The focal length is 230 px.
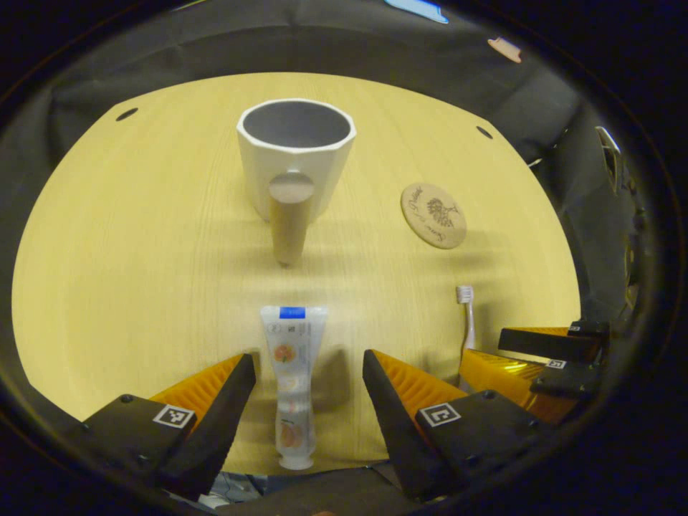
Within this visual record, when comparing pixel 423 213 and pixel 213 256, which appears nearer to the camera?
pixel 213 256

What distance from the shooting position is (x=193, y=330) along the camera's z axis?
0.483 ft

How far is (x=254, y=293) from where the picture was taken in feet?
0.567

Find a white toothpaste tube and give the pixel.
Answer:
(292, 383)

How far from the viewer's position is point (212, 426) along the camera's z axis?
2.24 inches

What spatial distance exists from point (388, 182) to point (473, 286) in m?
0.160

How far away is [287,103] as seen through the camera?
0.440ft

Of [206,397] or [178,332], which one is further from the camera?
[178,332]

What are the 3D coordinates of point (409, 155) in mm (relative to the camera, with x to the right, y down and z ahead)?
(90, -150, 263)

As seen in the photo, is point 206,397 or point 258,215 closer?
point 206,397

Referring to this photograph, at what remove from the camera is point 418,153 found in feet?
0.889

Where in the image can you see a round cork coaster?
(433, 215)

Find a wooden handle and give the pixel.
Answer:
(289, 218)

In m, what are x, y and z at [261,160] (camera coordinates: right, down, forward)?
(-0.048, -0.068, 0.122)

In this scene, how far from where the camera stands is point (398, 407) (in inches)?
3.20

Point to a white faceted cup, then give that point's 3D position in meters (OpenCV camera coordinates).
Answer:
[295, 154], at (-0.025, -0.067, 0.116)

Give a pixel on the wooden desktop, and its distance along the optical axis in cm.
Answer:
(137,251), 15.1 cm

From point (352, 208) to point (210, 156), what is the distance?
172 millimetres

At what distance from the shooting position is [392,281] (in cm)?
20.5

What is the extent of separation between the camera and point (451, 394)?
8.5 cm

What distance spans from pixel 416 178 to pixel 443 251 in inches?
4.02

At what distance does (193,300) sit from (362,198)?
191 millimetres
